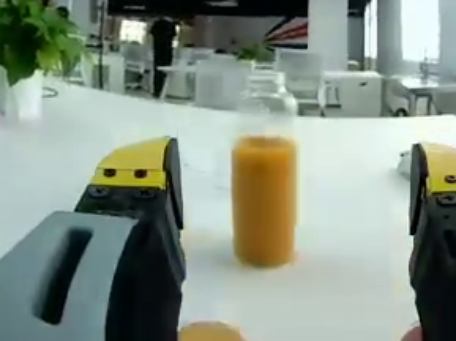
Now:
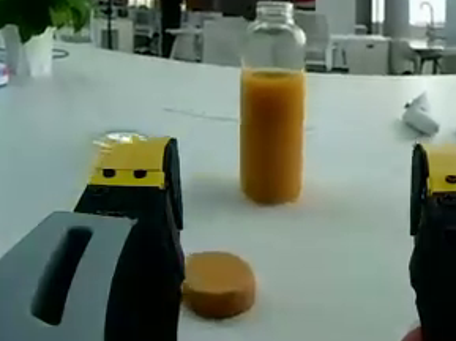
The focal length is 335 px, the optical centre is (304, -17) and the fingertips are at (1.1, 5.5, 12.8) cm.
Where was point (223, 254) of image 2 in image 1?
[215, 323]
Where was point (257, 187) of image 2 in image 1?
[250, 248]
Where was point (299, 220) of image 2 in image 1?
[292, 278]
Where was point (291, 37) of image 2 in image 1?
[281, 105]
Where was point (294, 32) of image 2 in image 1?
[285, 100]
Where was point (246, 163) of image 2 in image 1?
[239, 226]
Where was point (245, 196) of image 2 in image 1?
[237, 258]
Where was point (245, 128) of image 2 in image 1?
[237, 191]
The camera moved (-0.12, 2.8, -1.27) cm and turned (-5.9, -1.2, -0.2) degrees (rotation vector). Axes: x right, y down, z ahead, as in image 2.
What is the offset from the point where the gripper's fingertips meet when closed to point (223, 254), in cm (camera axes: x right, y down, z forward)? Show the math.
Match in image 1: (215, 323)
Lens distortion: too large to triangulate
Depth ≈ 17.0 cm
Right of the camera ≈ -5.6 cm
Down from the camera ≈ 18.7 cm
Offset = (right, down, depth) - fingertips = (-5.6, 18.7, 17.0) - (1.1, 5.5, 12.8) = (-6.7, 13.2, 4.2) cm
If I closed now, would that point be between the fingertips? no
